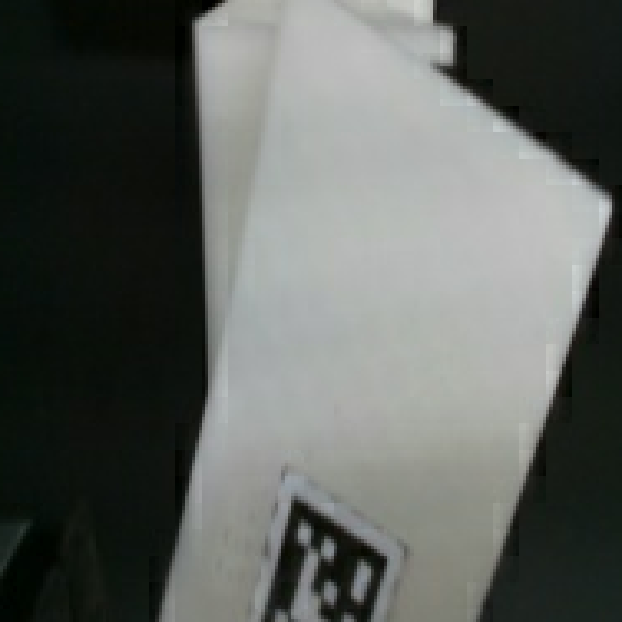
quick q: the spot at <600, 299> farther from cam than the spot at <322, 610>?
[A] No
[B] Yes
[B] Yes
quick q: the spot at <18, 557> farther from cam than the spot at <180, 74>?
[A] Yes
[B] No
[B] No
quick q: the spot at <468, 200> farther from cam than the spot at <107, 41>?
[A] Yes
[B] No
[B] No
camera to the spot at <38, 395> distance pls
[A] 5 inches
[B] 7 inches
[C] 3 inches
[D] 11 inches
[D] 11 inches
